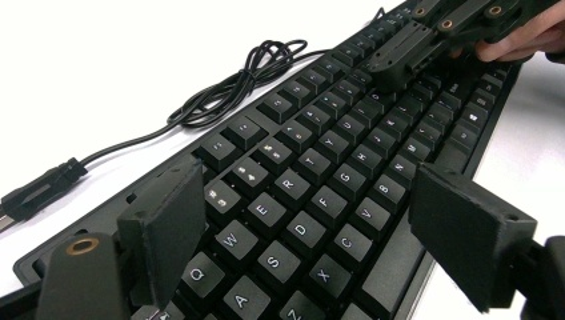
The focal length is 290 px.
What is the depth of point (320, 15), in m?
0.304
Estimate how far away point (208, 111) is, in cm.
17.6
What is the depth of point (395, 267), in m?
0.124
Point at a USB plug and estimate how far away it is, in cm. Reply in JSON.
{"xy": [24, 202], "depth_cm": 12.9}
